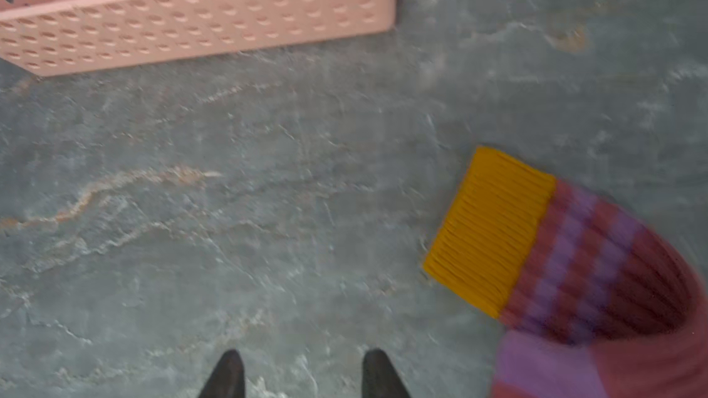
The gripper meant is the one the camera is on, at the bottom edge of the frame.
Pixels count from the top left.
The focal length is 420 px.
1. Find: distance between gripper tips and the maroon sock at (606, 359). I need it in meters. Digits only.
0.143
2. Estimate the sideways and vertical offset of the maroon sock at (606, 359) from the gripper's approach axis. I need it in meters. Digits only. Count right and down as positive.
[0.120, 0.059]
